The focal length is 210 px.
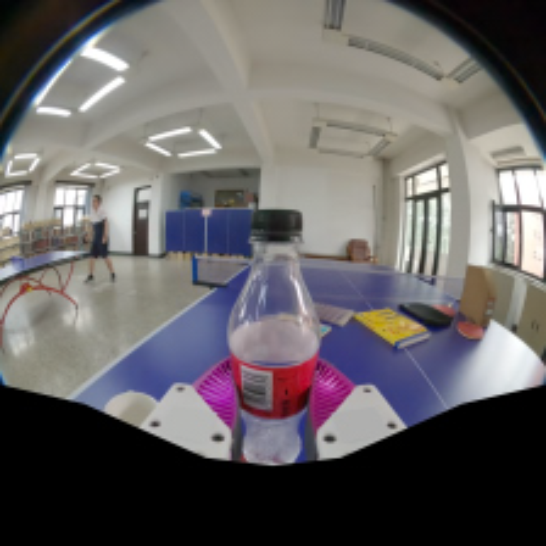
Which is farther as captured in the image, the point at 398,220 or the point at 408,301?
the point at 398,220

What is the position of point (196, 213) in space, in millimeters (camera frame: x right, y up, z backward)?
(-2483, 1905, -6384)

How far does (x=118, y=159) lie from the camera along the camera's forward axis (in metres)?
4.145

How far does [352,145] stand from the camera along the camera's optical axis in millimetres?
4804

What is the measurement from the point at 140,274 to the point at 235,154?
4593 millimetres

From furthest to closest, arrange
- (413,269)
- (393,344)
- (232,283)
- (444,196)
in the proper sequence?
(413,269), (444,196), (232,283), (393,344)

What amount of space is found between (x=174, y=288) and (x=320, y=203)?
465.6 cm

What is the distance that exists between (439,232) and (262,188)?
483.7 cm

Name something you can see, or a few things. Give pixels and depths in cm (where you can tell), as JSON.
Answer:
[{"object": "blue table", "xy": [439, 366], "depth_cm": 39.5}, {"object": "clear bottle", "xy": [274, 342]}]

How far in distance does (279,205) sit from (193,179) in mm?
4707

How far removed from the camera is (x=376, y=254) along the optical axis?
6.116 m

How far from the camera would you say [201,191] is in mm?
8356

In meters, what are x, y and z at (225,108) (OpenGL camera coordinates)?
(-1.026, 3.513, -3.457)

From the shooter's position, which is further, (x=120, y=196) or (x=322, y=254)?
(x=120, y=196)

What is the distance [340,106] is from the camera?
301.4cm

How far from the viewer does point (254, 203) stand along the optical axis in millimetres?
6504

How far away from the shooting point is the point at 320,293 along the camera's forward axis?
1.085 m

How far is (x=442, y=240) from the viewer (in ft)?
11.299
